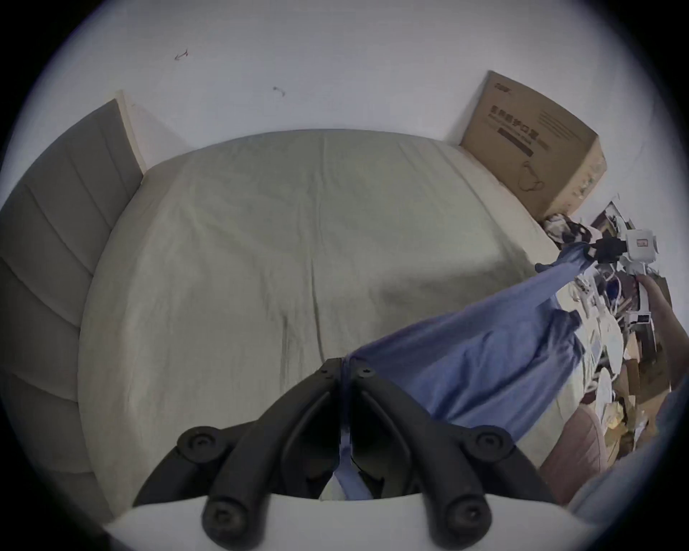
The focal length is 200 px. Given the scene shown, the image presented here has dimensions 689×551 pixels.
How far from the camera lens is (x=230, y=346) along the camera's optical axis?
0.239 m

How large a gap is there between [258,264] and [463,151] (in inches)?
42.18

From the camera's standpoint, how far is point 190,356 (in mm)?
221

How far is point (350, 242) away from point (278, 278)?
0.453 feet

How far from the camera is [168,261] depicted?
292mm

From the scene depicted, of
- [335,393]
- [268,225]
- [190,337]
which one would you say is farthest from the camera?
[268,225]

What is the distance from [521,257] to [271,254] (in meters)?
0.612

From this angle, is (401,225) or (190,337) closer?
(190,337)

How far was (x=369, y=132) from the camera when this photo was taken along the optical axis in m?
0.695

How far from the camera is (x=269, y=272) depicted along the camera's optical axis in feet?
1.003

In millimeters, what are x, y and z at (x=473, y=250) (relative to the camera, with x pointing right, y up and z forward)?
(285, 58, 393)

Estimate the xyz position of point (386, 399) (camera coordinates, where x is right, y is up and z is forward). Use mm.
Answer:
(16, -48, 69)

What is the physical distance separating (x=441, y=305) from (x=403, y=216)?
8.13 inches

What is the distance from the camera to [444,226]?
16.45 inches

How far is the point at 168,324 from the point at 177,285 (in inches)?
2.77

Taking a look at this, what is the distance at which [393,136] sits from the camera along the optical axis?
704 mm

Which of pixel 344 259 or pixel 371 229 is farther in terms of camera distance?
pixel 371 229

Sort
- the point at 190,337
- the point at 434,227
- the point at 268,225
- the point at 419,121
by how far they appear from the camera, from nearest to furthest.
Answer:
the point at 190,337, the point at 268,225, the point at 434,227, the point at 419,121

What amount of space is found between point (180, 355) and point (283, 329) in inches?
6.55

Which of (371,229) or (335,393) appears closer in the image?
(335,393)

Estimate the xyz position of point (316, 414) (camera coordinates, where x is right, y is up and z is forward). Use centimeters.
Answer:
(-1.1, -5.4, 6.8)

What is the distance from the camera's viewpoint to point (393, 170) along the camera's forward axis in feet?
1.714

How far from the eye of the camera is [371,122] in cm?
69.1
